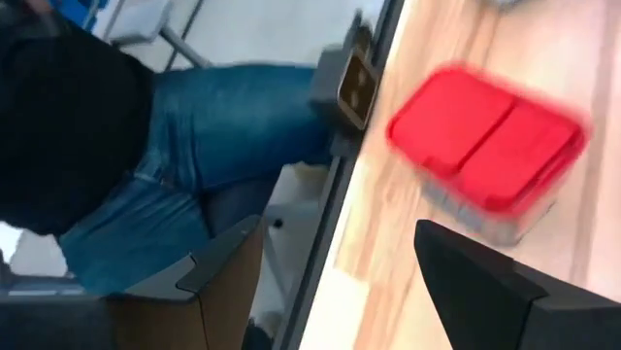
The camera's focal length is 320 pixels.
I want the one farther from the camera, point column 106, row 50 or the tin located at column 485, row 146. point column 106, row 50
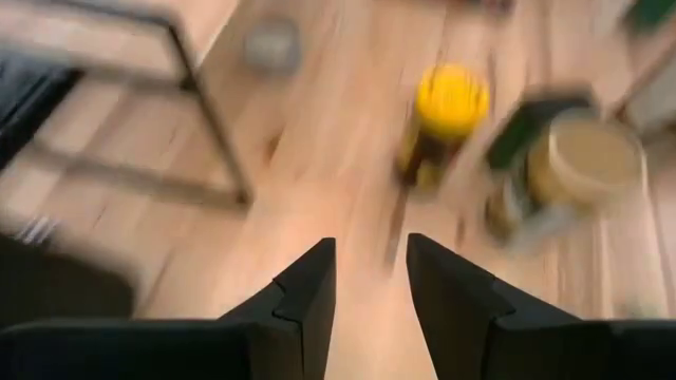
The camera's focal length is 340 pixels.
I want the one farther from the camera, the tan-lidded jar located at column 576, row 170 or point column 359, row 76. point column 359, row 76
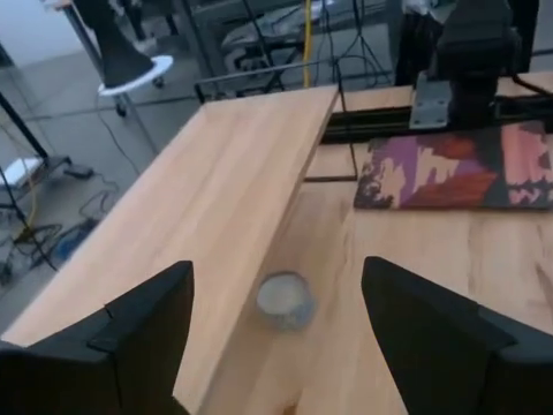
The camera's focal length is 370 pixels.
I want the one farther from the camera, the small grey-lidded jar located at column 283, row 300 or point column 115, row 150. point column 115, row 150
